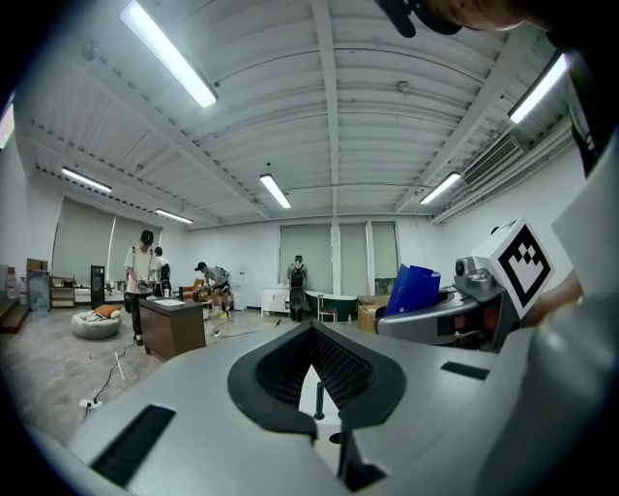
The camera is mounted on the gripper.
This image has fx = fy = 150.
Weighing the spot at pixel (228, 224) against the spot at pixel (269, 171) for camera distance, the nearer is the spot at pixel (269, 171).
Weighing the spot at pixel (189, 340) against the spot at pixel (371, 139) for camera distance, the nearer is the spot at pixel (189, 340).
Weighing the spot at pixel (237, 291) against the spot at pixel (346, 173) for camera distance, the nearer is the spot at pixel (346, 173).
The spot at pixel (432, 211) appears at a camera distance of 11.0 ft.
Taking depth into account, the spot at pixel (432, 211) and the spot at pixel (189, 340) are 18.7 ft apart.
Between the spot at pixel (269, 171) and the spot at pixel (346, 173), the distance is 4.7 ft.
